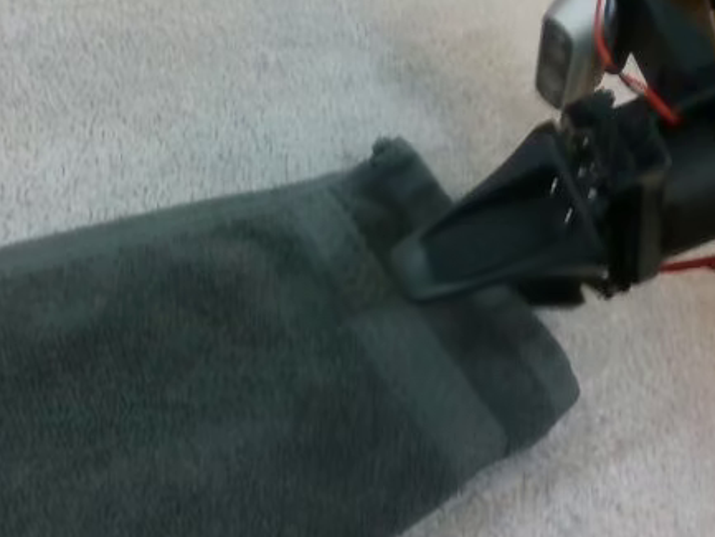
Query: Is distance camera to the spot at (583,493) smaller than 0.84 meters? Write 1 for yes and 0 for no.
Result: 1
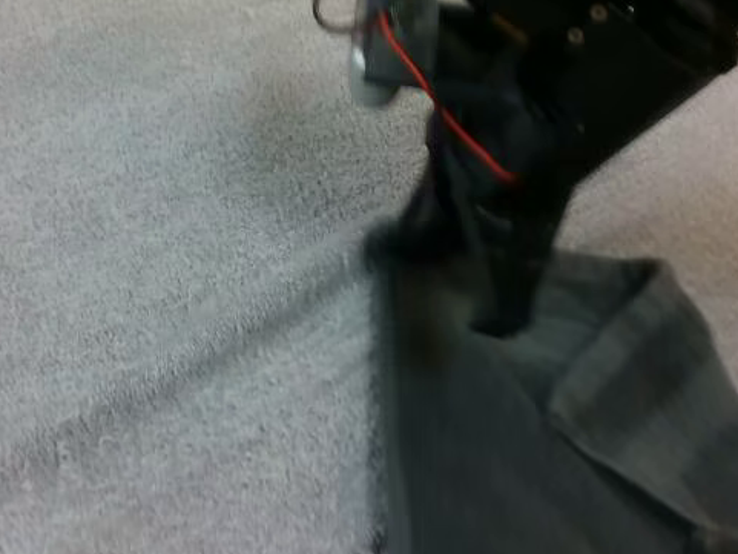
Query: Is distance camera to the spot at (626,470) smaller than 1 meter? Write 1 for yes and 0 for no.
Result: 1
